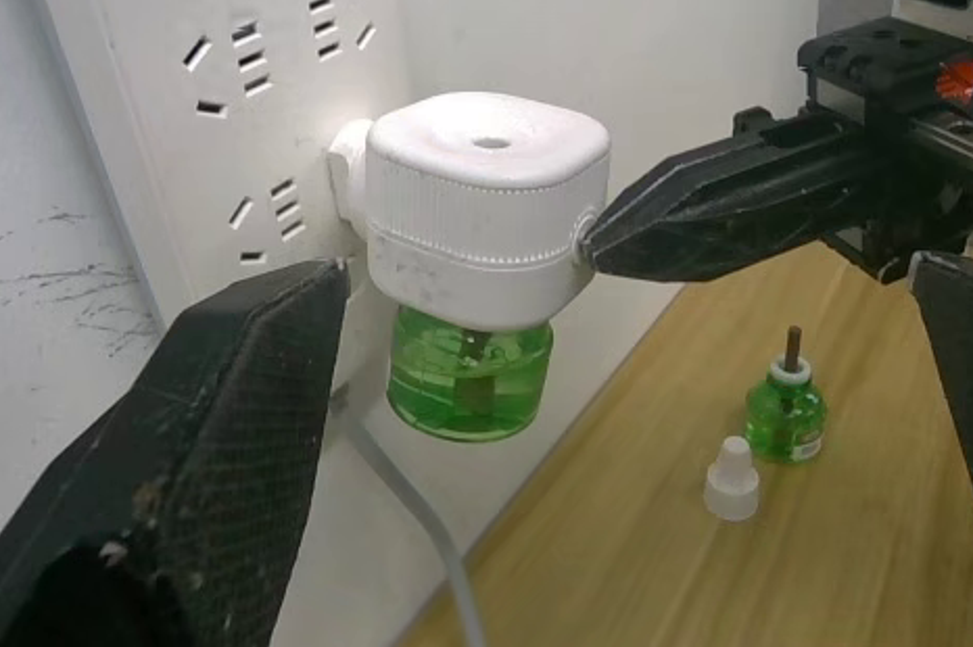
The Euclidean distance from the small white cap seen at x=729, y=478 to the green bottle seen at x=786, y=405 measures 6 centimetres.
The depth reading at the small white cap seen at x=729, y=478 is 39 centimetres.
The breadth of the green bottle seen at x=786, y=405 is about 4 centimetres.
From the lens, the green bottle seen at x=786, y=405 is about 43 centimetres away.
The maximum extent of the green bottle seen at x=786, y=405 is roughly 6 centimetres.
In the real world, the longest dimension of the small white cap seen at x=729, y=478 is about 4 centimetres.
